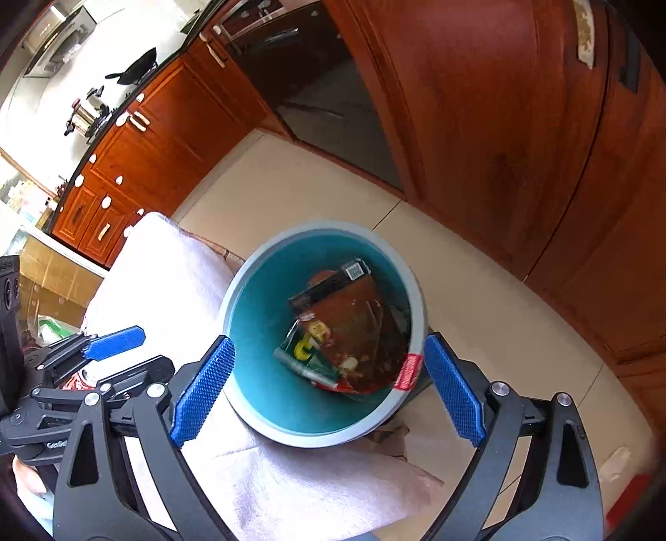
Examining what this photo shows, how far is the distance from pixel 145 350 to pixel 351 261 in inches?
11.28

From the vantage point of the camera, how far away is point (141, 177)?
1041 mm

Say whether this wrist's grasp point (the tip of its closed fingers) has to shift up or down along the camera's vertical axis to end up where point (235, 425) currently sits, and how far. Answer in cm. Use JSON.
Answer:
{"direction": "down", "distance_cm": 12.9}

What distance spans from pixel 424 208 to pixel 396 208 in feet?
0.500

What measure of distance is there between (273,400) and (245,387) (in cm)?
3.8

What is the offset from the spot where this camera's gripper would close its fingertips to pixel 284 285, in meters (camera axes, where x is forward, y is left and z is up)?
(0.220, 0.062, 0.013)

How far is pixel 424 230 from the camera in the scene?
0.687 m

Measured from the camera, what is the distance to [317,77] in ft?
1.453

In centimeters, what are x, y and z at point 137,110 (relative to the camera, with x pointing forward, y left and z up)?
(81.5, 94.1, 77.7)

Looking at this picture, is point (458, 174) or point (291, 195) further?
point (291, 195)

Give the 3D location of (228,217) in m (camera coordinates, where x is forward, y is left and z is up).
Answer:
(1.112, 0.465, 0.233)

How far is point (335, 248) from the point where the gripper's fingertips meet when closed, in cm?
18.8

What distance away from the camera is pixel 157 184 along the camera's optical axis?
1.132 meters

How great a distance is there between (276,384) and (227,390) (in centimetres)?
7.5

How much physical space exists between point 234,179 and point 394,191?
2.951 ft

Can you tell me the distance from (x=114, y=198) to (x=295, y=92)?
115.3cm

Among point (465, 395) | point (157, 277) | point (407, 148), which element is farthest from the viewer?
point (407, 148)

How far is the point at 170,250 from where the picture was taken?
0.382 meters

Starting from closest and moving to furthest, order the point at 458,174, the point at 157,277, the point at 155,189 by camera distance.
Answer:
1. the point at 157,277
2. the point at 458,174
3. the point at 155,189

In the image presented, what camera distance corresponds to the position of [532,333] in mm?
454

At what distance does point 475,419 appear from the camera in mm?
60

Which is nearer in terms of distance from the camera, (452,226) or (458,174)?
(458,174)

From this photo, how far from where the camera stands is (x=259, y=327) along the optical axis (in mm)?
333

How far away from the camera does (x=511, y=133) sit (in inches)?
8.62

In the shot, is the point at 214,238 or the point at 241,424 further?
the point at 214,238

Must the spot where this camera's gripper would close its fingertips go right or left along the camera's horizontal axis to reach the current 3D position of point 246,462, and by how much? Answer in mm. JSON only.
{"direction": "left", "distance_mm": 83}

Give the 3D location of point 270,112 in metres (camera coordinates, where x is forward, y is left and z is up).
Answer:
(0.850, 0.227, 0.605)
